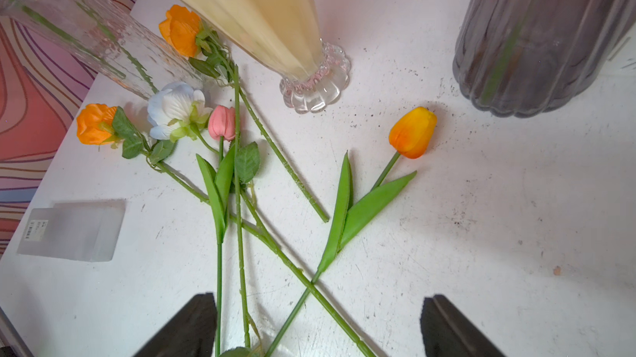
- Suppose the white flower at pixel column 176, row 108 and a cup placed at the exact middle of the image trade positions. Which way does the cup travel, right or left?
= left
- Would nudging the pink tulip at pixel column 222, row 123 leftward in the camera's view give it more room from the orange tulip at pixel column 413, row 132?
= yes
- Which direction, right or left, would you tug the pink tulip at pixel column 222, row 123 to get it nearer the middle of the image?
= right
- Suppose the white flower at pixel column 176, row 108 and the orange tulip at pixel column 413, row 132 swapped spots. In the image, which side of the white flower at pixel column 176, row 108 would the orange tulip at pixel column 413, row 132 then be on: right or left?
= left
